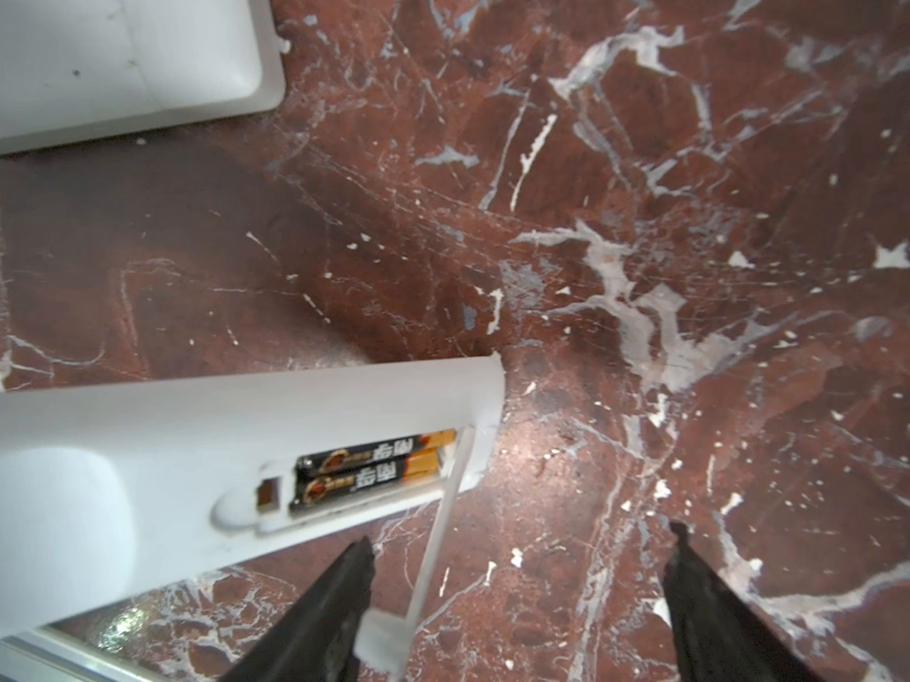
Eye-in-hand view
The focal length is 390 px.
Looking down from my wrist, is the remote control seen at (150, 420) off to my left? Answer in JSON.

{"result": true}

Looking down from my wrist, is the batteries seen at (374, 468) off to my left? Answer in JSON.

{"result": true}

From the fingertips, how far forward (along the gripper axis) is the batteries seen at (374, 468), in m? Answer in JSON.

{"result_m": 0.022}

